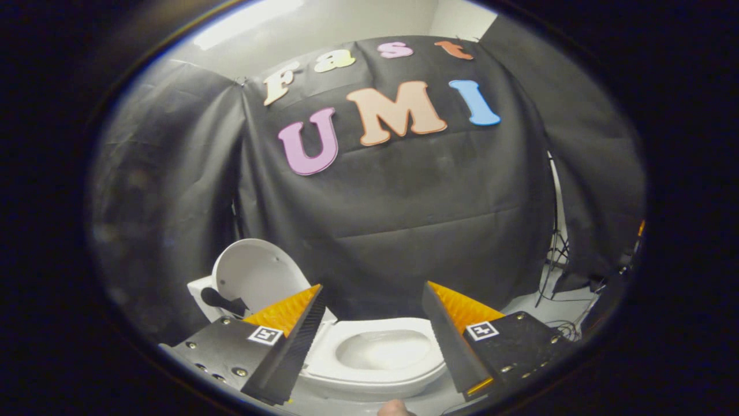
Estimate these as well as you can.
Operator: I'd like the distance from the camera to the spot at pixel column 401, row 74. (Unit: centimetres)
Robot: 61.7 centimetres
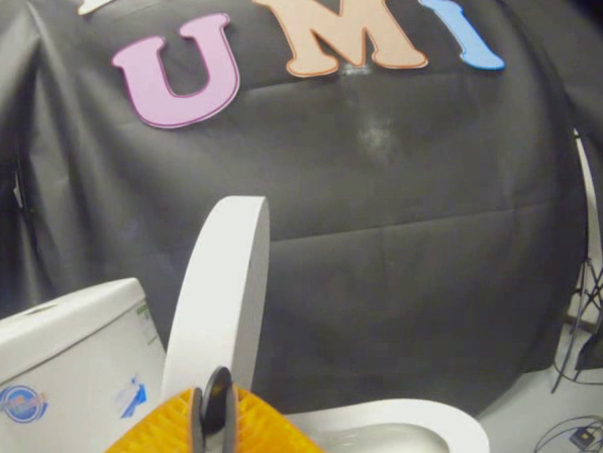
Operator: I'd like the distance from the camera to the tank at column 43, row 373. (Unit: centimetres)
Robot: 18.7 centimetres
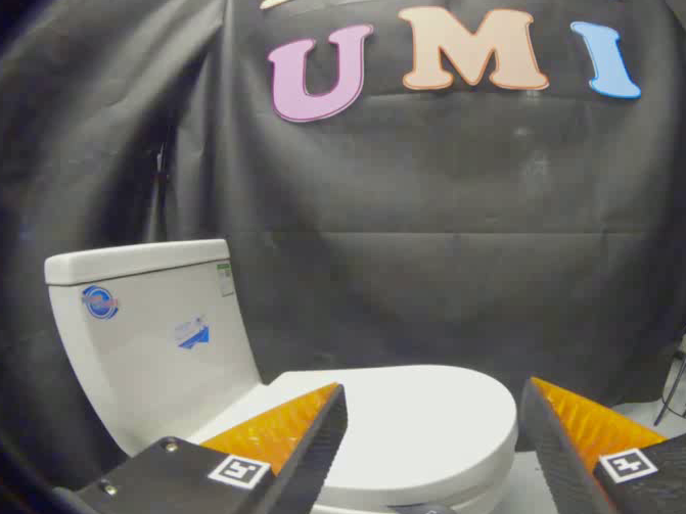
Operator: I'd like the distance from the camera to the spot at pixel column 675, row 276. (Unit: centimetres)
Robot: 52.3 centimetres
